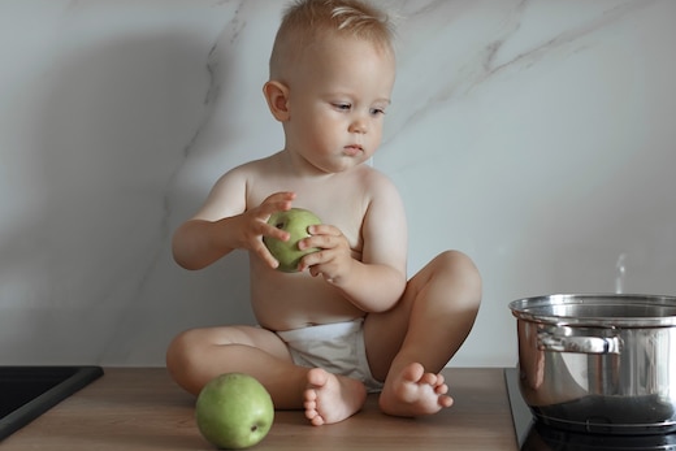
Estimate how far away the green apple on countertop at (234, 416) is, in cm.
105.5
